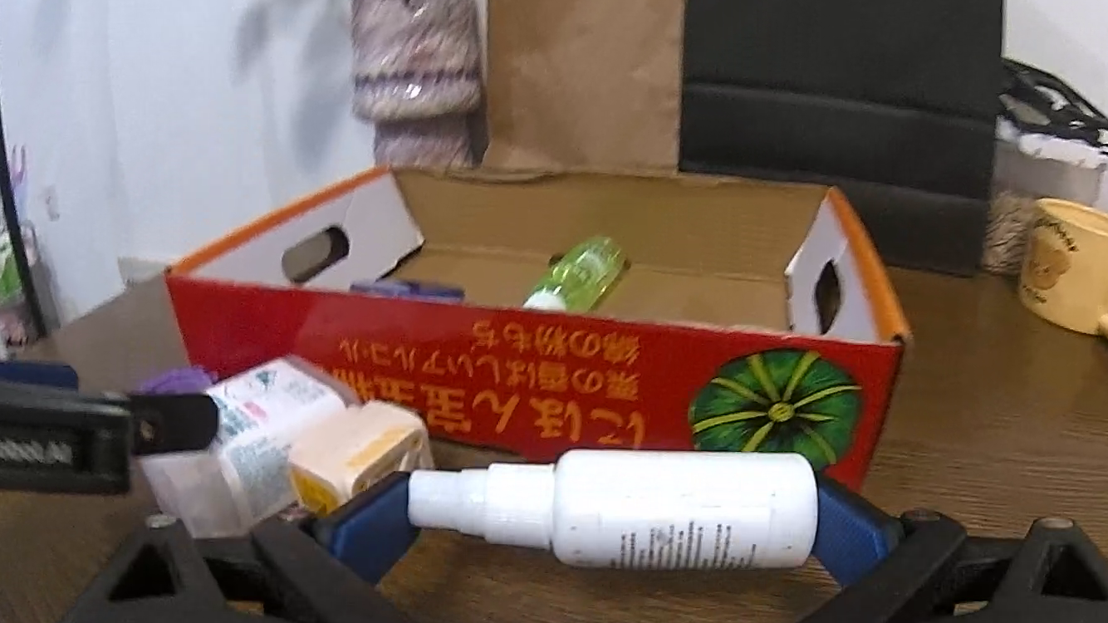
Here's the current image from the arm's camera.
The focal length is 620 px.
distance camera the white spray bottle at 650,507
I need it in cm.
Along the camera's viewing axis, the white spray bottle at 650,507 is 12.3 cm out.

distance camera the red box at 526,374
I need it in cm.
Along the camera's viewing axis, the red box at 526,374 is 22.1 cm out.

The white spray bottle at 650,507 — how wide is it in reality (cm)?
The width of the white spray bottle at 650,507 is 2.6 cm.

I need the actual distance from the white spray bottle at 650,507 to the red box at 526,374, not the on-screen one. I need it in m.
The actual distance between the white spray bottle at 650,507 and the red box at 526,374 is close to 0.107 m.

